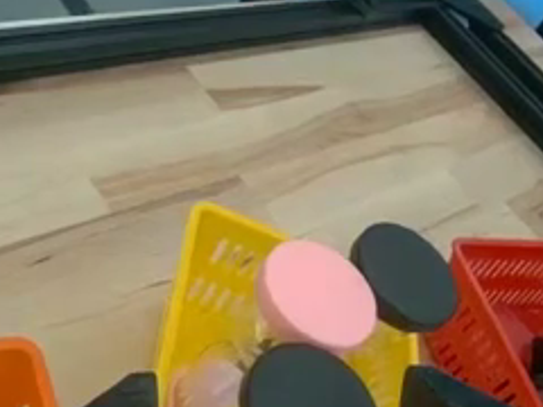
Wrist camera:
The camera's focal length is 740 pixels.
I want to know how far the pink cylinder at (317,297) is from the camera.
24.7 centimetres
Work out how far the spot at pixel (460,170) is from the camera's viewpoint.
55.7 centimetres
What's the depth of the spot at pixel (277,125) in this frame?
48.3 centimetres
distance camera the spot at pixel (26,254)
32.5 centimetres
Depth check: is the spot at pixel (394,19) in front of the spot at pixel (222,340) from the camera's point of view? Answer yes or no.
no
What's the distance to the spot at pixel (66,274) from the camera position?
32.8 centimetres
